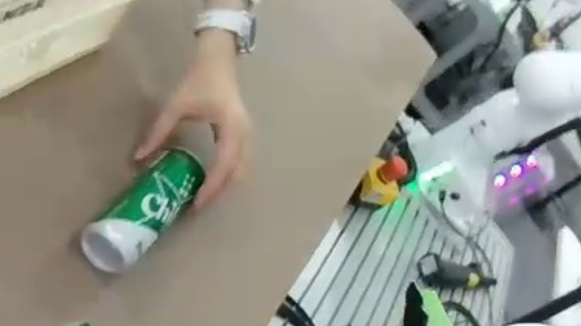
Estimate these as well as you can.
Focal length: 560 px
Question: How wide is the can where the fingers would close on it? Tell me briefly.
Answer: I'd put it at 4.5 cm.

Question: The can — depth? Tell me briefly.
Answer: 44.6 cm or so.

